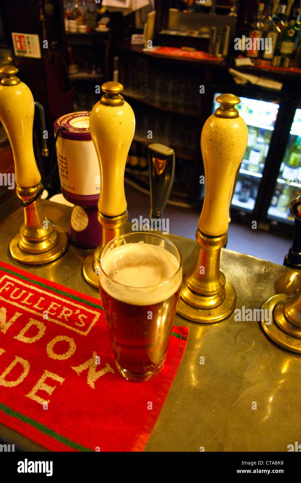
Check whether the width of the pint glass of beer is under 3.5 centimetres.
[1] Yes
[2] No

[2]

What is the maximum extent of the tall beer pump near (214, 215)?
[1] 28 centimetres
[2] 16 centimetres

[1]

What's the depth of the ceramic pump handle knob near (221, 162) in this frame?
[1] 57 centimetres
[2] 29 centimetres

[1]

